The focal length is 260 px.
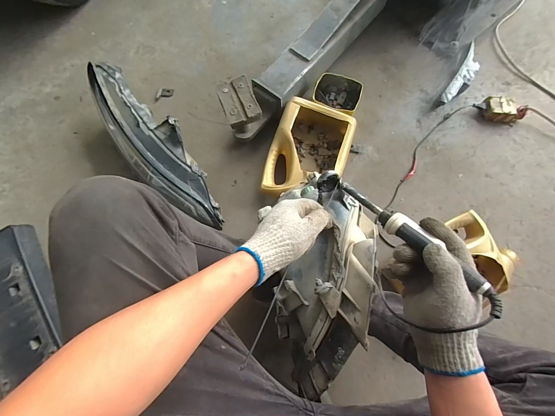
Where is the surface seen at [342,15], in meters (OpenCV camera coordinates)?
(0.187, -0.556, 0.747)

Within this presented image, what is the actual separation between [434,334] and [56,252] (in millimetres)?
402

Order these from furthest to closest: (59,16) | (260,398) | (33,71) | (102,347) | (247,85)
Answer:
1. (59,16)
2. (33,71)
3. (247,85)
4. (260,398)
5. (102,347)

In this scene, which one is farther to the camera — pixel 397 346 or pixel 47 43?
pixel 47 43

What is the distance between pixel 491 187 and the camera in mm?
784

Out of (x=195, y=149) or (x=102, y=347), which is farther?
(x=195, y=149)

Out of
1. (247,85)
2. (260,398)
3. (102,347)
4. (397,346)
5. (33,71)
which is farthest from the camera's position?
(33,71)

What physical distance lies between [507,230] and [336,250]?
68.1 centimetres

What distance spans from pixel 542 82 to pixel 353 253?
107.1cm

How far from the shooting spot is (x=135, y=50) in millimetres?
890

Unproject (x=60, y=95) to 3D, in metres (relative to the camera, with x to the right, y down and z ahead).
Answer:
(-0.681, -0.352, 0.813)

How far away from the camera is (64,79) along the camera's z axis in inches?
32.64

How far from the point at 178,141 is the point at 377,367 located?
736 millimetres

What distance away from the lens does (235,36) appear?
916 mm

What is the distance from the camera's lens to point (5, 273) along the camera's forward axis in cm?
62.4

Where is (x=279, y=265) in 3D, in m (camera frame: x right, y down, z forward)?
(0.003, 0.068, 0.310)

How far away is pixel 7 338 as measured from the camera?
0.601 m

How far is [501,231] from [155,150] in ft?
3.205

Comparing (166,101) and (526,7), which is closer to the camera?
(166,101)

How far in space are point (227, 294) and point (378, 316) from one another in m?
0.355

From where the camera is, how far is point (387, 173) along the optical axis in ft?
2.543

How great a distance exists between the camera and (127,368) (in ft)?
0.684

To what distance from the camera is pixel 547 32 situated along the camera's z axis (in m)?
0.975
